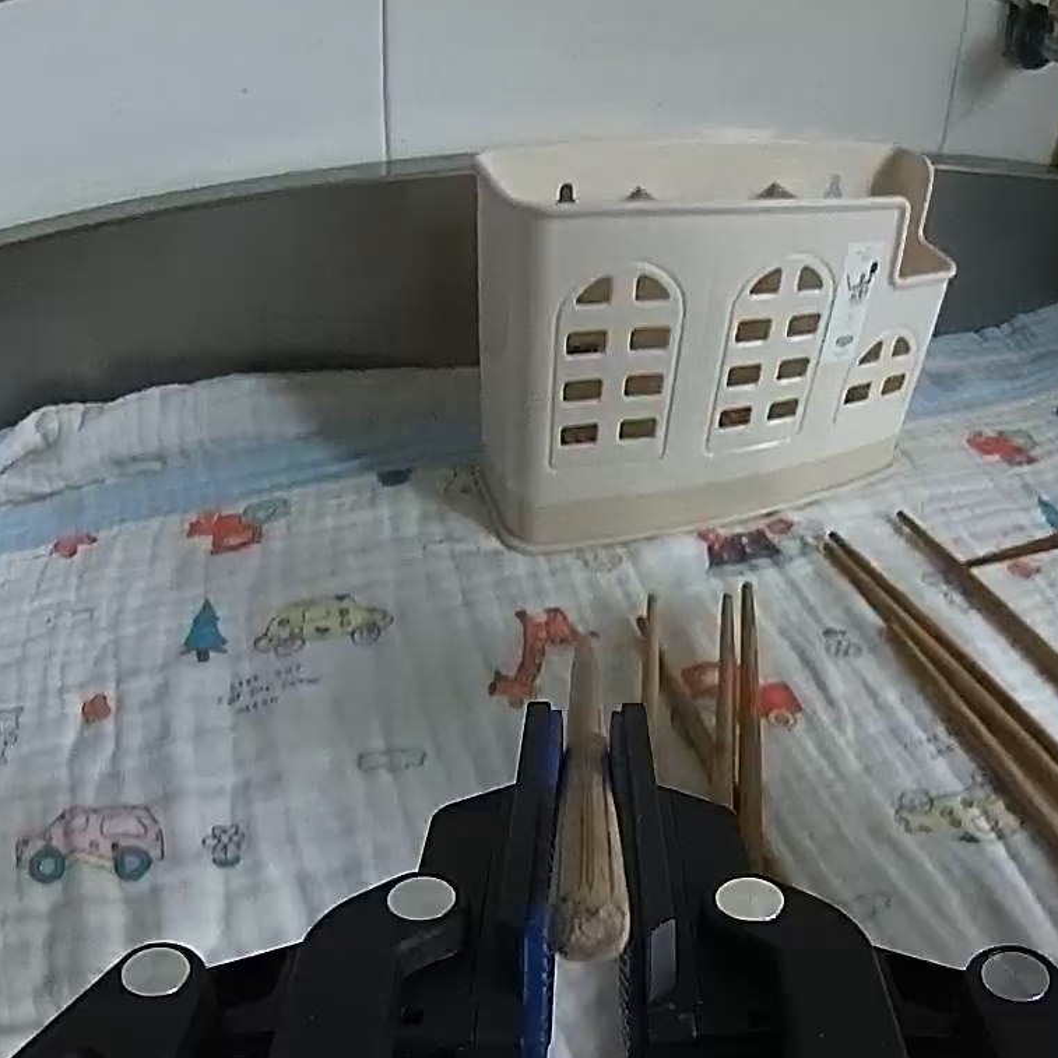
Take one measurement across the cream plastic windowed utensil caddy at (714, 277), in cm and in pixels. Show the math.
Physical size ≈ 15.6 cm
Edge pixels: (711, 141), (722, 522)
Size in the image = √((722 - 711)² + (522 - 141)²) = 381 px
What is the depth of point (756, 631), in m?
0.310
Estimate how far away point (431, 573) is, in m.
0.323
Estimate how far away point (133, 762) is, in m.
0.244
